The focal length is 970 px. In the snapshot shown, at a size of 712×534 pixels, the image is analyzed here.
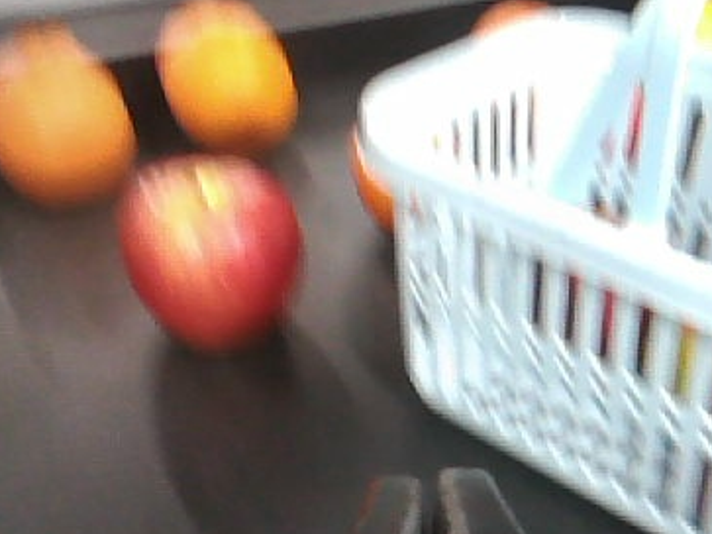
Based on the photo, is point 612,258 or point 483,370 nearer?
point 612,258

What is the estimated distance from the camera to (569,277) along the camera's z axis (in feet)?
1.20

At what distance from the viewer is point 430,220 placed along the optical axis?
41.0cm

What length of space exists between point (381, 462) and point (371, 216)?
235 mm

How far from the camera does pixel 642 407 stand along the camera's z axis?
0.38 m

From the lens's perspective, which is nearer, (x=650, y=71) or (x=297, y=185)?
(x=650, y=71)

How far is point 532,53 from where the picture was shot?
0.51m

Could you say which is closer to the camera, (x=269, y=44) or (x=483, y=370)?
(x=483, y=370)

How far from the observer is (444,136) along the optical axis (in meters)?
0.47

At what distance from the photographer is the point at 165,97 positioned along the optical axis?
75.8 cm

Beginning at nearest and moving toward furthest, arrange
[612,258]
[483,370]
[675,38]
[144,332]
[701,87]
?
[675,38], [612,258], [483,370], [701,87], [144,332]

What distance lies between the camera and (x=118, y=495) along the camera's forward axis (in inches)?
17.83

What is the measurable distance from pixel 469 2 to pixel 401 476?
1.727ft

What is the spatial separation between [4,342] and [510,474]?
0.952ft

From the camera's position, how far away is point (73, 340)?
0.56 metres

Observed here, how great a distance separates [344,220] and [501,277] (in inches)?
10.91

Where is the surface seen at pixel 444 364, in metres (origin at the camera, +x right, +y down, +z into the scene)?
(0.041, 0.045, 0.450)

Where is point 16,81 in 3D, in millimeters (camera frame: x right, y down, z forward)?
(-216, -118, 651)

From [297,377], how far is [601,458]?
18.1cm

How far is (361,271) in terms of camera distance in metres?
0.61

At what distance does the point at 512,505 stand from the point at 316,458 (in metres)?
0.10

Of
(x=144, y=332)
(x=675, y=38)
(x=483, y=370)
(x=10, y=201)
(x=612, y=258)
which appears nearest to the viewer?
(x=675, y=38)

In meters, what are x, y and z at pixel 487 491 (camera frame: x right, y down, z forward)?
(0.015, 0.025, 0.107)
